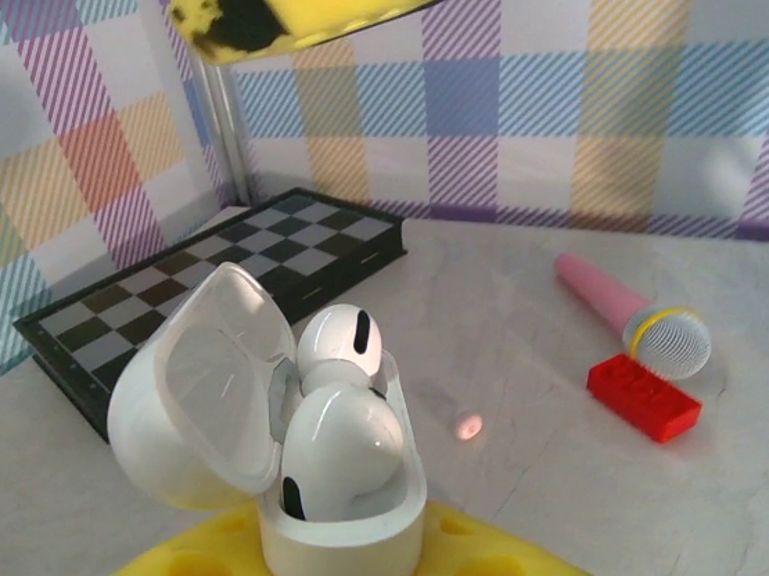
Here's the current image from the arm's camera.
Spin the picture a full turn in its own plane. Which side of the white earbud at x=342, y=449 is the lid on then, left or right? left
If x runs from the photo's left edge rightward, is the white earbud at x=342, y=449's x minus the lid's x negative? no
